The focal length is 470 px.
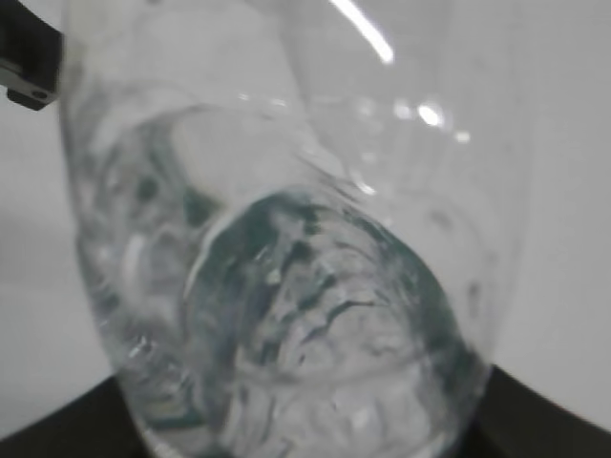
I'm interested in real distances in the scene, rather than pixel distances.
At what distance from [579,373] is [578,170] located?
0.545 ft

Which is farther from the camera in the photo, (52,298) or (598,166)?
(598,166)

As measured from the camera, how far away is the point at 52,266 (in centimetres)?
25.6

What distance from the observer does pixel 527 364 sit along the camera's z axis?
41.2 cm

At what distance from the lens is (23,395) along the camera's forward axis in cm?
20.9

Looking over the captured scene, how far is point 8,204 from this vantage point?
25.8 centimetres

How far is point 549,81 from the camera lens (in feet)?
1.303

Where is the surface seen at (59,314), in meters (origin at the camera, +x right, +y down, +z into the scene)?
(-0.128, 0.053, 0.243)

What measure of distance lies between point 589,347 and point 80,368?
0.376m

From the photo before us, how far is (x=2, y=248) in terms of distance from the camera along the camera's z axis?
0.790 feet

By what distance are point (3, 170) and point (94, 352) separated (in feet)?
0.386

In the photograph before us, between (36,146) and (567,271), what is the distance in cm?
41.1

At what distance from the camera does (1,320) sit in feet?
0.723

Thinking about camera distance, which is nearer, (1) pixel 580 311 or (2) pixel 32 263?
(2) pixel 32 263

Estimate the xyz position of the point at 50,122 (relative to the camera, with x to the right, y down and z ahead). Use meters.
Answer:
(-0.173, -0.060, 0.318)

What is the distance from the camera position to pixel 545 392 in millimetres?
398

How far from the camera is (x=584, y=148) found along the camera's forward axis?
0.386m

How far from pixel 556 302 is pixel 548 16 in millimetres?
243

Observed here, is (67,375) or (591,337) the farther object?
(591,337)

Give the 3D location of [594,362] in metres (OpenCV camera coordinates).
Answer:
(0.231, 0.121, 0.380)

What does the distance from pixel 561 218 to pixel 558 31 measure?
0.514 ft
